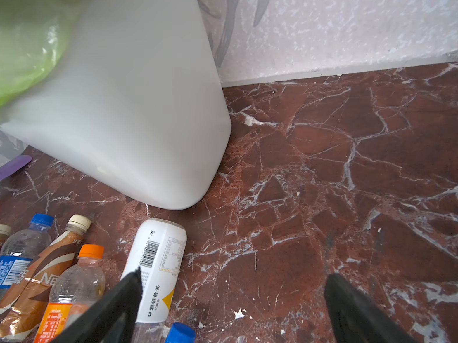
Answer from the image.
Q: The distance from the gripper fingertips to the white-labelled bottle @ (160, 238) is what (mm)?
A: Approximately 175 millimetres.
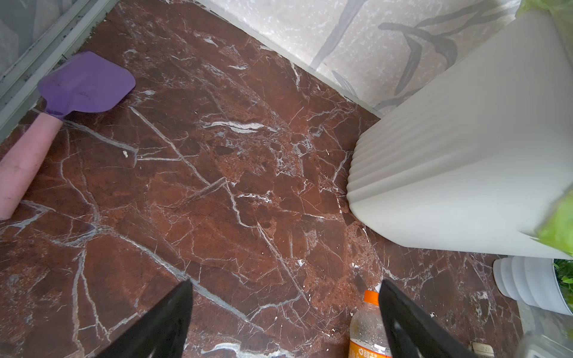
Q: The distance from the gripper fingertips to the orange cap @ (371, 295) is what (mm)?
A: Approximately 293 millimetres.
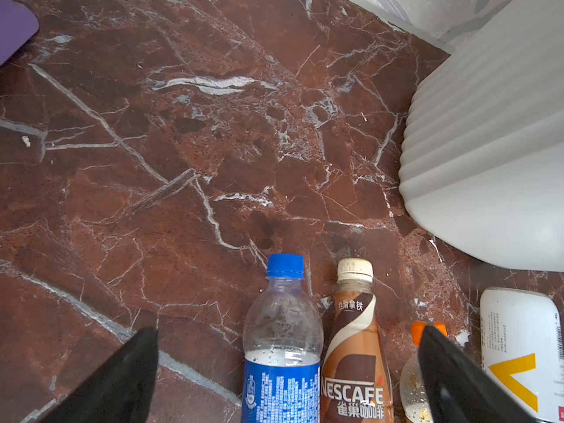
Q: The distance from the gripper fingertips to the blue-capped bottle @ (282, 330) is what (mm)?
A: Approximately 124 millimetres.
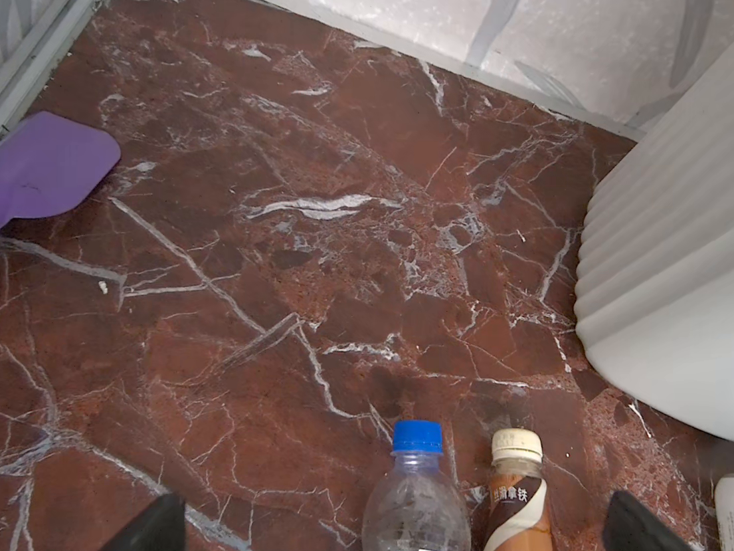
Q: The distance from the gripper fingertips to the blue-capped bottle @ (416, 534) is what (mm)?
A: Approximately 161 millimetres.
